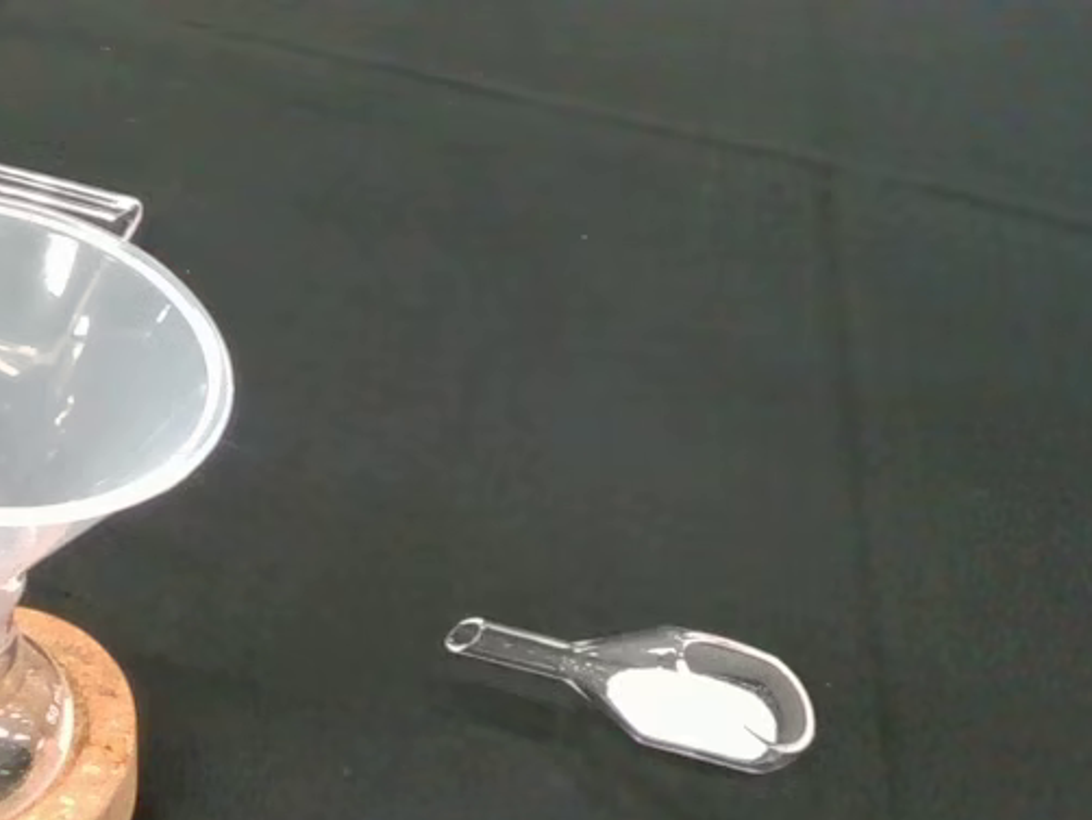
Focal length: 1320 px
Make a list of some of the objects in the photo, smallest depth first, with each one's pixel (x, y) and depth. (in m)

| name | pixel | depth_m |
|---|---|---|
| white powder | [686, 710] | 0.384 |
| glass weighing scoop | [721, 701] | 0.387 |

